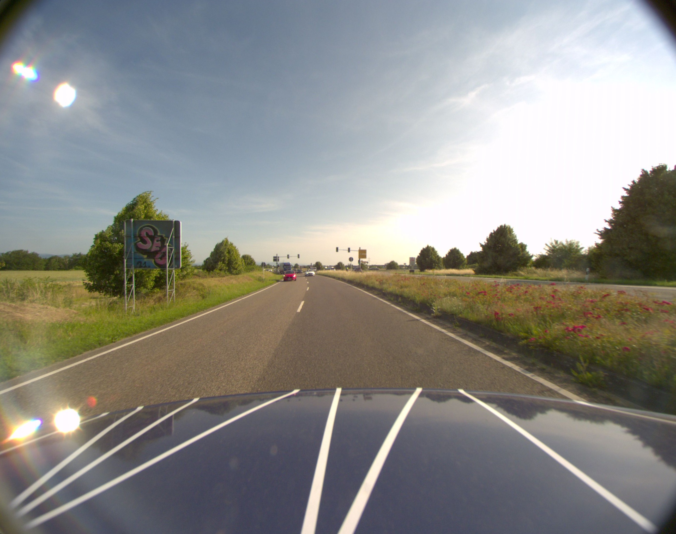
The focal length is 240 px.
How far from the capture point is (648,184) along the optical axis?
771 inches

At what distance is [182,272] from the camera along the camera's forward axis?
603 inches

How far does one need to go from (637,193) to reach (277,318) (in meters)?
30.0

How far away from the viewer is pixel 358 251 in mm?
70470

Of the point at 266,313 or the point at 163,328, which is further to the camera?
the point at 266,313

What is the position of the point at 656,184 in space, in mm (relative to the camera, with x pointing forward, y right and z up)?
(19291, 25777, 6910)

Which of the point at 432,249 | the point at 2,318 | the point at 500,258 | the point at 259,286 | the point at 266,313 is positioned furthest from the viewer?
the point at 432,249

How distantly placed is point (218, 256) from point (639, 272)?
39479 millimetres

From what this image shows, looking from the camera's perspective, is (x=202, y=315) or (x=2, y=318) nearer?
(x=2, y=318)

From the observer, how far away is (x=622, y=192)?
67.4 feet

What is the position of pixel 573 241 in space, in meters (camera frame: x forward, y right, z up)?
(41.35, 40.86, 4.96)

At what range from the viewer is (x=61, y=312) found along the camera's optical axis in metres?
7.60

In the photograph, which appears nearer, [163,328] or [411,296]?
[163,328]

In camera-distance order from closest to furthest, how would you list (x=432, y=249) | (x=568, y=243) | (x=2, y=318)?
(x=2, y=318) < (x=568, y=243) < (x=432, y=249)

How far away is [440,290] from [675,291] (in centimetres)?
1136

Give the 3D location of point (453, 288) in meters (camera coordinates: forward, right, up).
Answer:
(10.55, 5.10, -0.85)

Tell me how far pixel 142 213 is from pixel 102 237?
92.5 inches

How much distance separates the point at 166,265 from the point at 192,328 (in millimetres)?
5169

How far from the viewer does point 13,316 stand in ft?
19.3

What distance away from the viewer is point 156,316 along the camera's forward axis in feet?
30.9

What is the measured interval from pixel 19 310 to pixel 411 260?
48964mm

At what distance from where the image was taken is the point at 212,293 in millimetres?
14778

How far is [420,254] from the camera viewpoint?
66.9 metres
